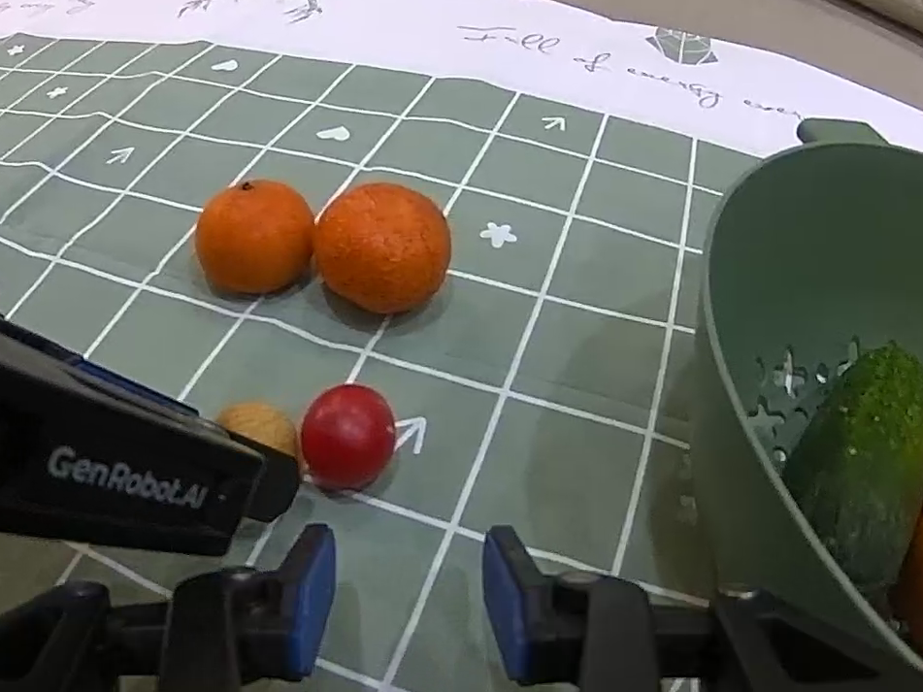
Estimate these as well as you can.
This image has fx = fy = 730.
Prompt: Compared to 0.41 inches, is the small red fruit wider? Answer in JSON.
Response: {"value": true}

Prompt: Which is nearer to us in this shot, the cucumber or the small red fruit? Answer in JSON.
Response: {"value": "cucumber"}

